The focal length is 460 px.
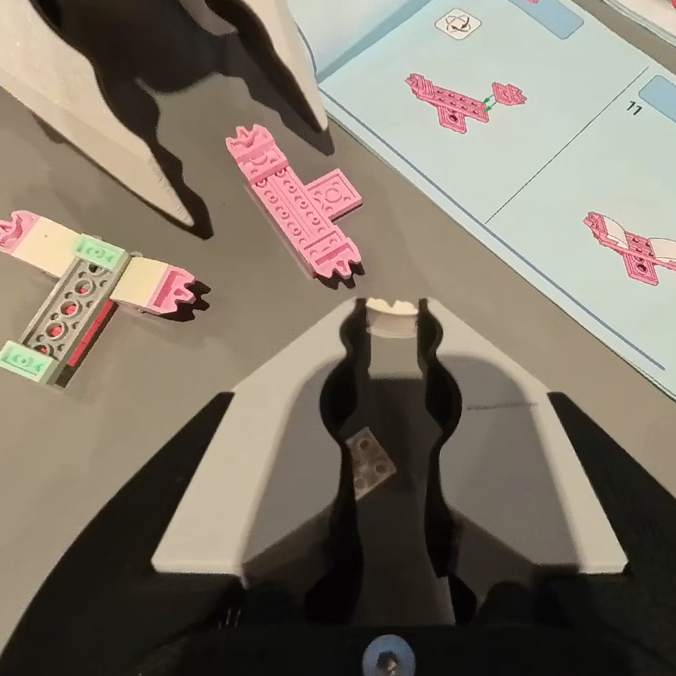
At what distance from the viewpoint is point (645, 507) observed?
65mm

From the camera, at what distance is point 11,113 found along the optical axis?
202 mm

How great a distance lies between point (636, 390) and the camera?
146mm

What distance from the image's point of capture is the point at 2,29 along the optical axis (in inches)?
5.16

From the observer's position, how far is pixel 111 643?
59 millimetres

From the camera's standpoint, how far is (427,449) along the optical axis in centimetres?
14.6

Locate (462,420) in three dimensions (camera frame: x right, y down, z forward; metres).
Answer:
(0.025, 0.016, 0.085)

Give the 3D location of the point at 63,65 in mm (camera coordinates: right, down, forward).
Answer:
(-72, -73, 136)

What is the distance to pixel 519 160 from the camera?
7.03 inches

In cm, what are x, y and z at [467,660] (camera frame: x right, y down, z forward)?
(1.5, 3.5, 4.8)

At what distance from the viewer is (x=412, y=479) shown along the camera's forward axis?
143mm

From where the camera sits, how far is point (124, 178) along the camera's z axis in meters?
0.152
